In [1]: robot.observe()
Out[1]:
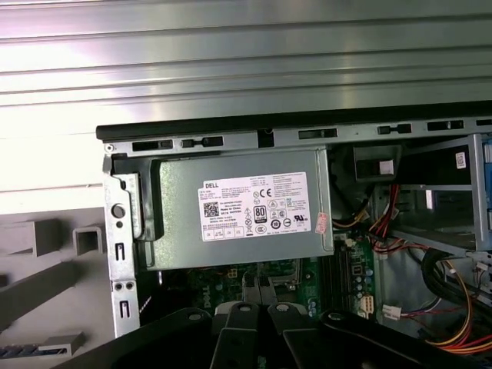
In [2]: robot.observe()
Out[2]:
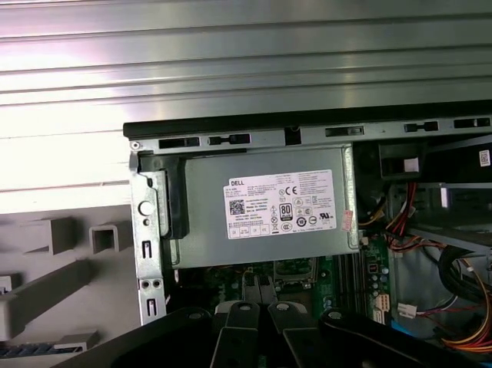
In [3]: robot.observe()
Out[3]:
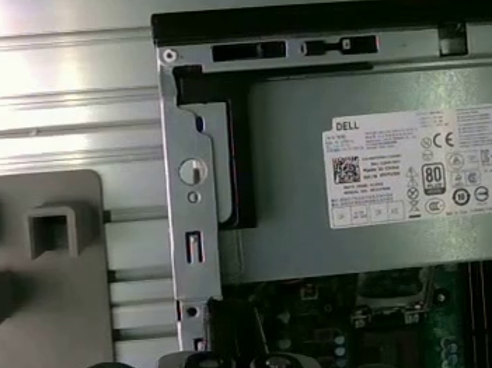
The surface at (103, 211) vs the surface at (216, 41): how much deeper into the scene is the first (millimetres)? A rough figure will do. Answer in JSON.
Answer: {"answer_mm": 162}
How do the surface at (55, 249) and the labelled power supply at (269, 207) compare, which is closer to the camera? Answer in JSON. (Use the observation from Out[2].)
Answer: {"answer": "labelled power supply at (269, 207)"}
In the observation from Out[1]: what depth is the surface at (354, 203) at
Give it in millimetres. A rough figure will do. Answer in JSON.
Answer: {"answer_mm": 372}
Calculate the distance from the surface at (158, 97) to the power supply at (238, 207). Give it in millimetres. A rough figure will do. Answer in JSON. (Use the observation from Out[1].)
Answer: {"answer_mm": 221}
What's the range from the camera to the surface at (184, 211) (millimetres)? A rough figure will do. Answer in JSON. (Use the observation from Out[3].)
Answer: {"answer_mm": 196}
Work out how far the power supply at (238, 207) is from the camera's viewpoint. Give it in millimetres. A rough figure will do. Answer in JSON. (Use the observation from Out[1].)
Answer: {"answer_mm": 216}
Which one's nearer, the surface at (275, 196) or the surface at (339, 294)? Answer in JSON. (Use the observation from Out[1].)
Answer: {"answer": "surface at (275, 196)"}
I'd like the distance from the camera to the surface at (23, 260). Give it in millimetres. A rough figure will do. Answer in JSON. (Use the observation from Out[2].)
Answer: {"answer_mm": 357}
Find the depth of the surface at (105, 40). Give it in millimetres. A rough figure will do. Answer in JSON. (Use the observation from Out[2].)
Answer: {"answer_mm": 364}
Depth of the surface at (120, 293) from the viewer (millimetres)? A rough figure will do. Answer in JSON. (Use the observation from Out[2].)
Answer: {"answer_mm": 362}
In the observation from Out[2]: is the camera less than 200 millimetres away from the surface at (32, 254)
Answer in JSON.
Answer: {"answer": false}
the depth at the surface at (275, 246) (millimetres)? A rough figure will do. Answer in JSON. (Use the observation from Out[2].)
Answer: {"answer_mm": 216}
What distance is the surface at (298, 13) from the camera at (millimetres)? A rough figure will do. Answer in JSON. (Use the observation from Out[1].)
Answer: {"answer_mm": 371}
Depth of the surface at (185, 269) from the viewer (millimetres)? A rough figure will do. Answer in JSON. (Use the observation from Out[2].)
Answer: {"answer_mm": 217}
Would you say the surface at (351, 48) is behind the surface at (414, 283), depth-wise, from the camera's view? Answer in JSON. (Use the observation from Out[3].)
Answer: {"answer": false}
